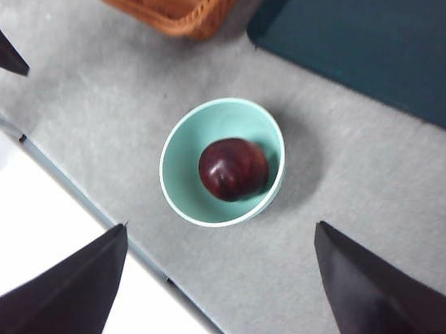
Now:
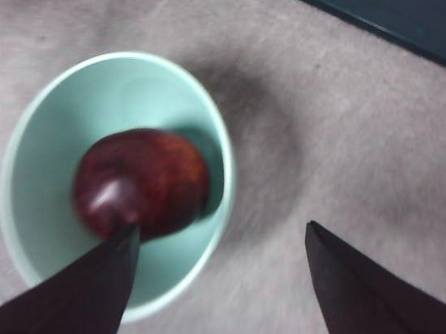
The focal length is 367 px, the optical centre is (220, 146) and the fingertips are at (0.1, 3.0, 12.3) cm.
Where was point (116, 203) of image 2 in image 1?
[223, 170]
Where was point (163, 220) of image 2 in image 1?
[246, 180]
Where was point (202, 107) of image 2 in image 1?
[267, 129]
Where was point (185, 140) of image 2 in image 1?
[257, 146]
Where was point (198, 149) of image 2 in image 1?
[263, 152]
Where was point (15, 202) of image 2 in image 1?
[165, 174]
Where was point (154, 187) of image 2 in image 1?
[243, 163]
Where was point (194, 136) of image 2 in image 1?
[259, 146]
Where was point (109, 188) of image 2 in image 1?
[220, 163]
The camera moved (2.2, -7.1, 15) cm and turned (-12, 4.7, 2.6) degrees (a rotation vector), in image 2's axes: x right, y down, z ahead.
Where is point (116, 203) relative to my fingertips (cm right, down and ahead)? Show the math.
Same point in image 1: (223, 170)
Lens distortion: small
With the camera's turn undone = (223, 170) rotated by (12, -4.7, -2.6) degrees = (192, 93)
Disparity in y = 93 - 203 = -110 px
Pixels from centre = 93 - 146 = -53 px
Depth = (focal length · move down - pixels from centre · move ahead) / disparity = (367 · (-7.1) - (-53) · 15) / (-110) = (-2605.7 - (-795)) / (-110) = -1810.7 / (-110) = 16.5 cm
Right of the camera = (x - centre x) · depth / focal length = (116 - 220) · 16.5 / 367 = -4.7 cm
Down from the camera = (y - centre y) · depth / focal length = (203 - 146) · 16.5 / 367 = 2.6 cm
From the fingertips = (right, down, depth) - fingertips = (-4.7, 2.6, 16.5) - (0.1, 3.0, 12.3) = (-4.8, -0.4, 4.2) cm
Is that point where the fingertips would close? no
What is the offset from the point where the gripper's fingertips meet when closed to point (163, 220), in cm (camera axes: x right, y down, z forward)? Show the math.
Same point in image 1: (246, 180)
Lens distortion: small
With the camera's turn undone = (246, 180) rotated by (12, -4.7, -2.6) degrees = (216, 102)
Disparity in y = 102 - 220 = -118 px
Pixels from centre = 102 - 146 = -44 px
Depth = (focal length · move down - pixels from centre · move ahead) / disparity = (367 · (-7.1) - (-44) · 15) / (-118) = (-2605.7 - (-660)) / (-118) = -1945.7 / (-118) = 16.5 cm
Right of the camera = (x - centre x) · depth / focal length = (163 - 220) · 16.5 / 367 = -2.6 cm
Down from the camera = (y - centre y) · depth / focal length = (220 - 146) · 16.5 / 367 = 3.3 cm
From the fingertips = (right, down, depth) - fingertips = (-2.6, 3.3, 16.5) - (0.1, 3.0, 12.3) = (-2.7, 0.3, 4.2) cm
Is that point where the fingertips would close? no
